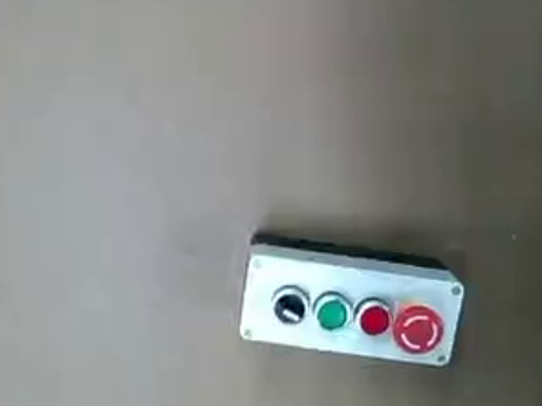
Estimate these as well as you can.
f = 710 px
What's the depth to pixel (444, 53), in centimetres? 59 centimetres
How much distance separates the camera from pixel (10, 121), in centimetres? 59 centimetres
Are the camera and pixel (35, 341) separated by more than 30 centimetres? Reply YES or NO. YES
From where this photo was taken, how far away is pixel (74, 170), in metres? 0.60 metres
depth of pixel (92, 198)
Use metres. 0.61 metres
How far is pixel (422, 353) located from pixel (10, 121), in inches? 15 inches
